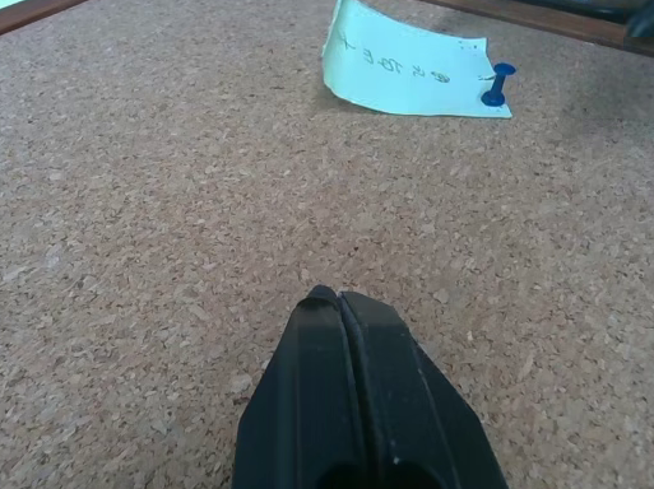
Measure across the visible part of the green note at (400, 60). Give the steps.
Real size ≈ 6.6 cm
Opposite edges: (333, 20), (493, 117)
Apparent size = sqrt((493 - 333)^2 + (117 - 20)^2) = 187 px
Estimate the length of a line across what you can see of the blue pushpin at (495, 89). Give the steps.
Real size ≈ 1.4 cm
Opposite edges: (490, 106), (505, 64)
Apparent size = sqrt((505 - 490)^2 + (106 - 64)^2) = 45 px
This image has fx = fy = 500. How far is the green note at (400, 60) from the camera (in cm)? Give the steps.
Distance = focal length * real size / apparent size = 500 * 6.6 / 187 = 17.6 cm
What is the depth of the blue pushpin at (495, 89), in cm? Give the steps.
Distance = focal length * real size / apparent size = 500 * 1.4 / 45 = 15.6 cm
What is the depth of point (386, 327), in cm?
8.3
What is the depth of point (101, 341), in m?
0.104
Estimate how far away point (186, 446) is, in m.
0.090
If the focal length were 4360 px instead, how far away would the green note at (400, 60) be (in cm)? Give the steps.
Distance = focal length * real size / apparent size = 4360 * 6.6 / 187 = 153.9 cm
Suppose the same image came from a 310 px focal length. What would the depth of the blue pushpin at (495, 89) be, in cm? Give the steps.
Distance = focal length * real size / apparent size = 310 * 1.4 / 45 = 9.6 cm
